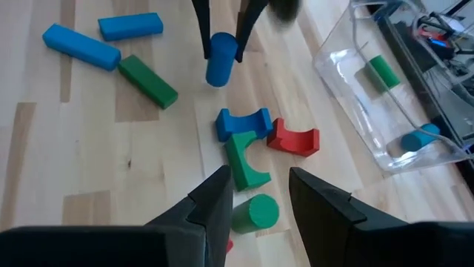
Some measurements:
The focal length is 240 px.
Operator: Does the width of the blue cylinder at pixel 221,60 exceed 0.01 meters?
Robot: Yes
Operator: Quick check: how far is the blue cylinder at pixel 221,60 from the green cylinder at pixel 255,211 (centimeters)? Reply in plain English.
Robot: The distance from the blue cylinder at pixel 221,60 to the green cylinder at pixel 255,211 is 16.4 centimeters.
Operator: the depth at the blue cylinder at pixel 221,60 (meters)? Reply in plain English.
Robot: The blue cylinder at pixel 221,60 has a depth from the camera of 0.266 meters.
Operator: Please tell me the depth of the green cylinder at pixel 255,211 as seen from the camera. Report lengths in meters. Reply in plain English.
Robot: From the viewpoint of this photo, the green cylinder at pixel 255,211 is 0.207 meters away.
